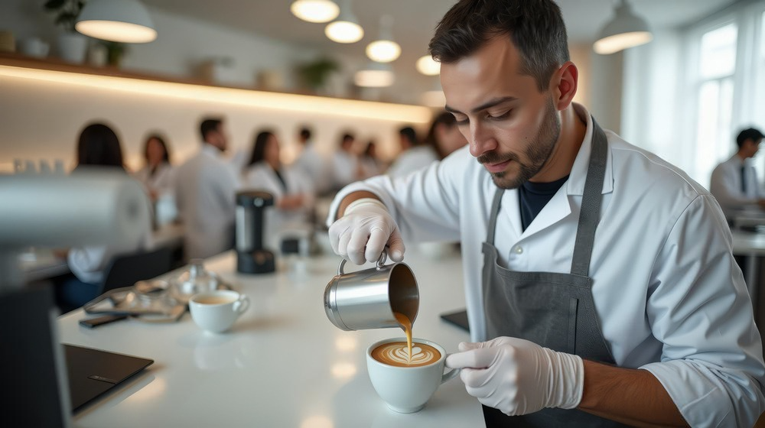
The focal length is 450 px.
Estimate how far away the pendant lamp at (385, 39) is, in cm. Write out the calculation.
Edges: (384, 14), (384, 63)
Physical size ≈ 39.0 cm
Size in pixels = 63 − 14 = 49 px
Distance = focal length × physical size ÷ size in pixels = 450 × 39.0 ÷ 49 = 358.2 cm
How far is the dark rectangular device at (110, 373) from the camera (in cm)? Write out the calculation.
Edges: (65, 362), (153, 362)
Physical size ≈ 20.7 cm
Size in pixels = 153 − 65 = 88 px
Distance = focal length × physical size ÷ size in pixels = 450 × 20.7 ÷ 88 = 105.9 cm
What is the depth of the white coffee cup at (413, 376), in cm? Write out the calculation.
Edges: (368, 372), (458, 372)
Physical size ≈ 18.2 cm
Size in pixels = 458 − 368 = 90 px
Distance = focal length × physical size ÷ size in pixels = 450 × 18.2 ÷ 90 = 91.0 cm
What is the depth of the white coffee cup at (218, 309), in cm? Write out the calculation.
Edges: (188, 304), (249, 304)
Physical size ≈ 17.7 cm
Size in pixels = 249 − 188 = 61 px
Distance = focal length × physical size ÷ size in pixels = 450 × 17.7 ÷ 61 = 130.6 cm
